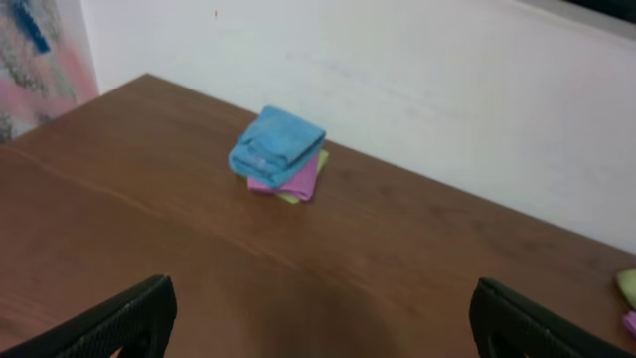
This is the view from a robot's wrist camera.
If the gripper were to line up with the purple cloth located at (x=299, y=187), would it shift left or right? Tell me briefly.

Left, that's it.

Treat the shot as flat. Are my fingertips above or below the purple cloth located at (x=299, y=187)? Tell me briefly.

The fingertips appear below the purple cloth located at (x=299, y=187) in the shot.

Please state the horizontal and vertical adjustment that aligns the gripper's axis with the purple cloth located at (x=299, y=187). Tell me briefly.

Shift 3.5 cm to the left and 17.5 cm down.

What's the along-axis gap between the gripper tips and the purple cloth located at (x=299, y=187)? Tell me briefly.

Close to 40.5 cm.

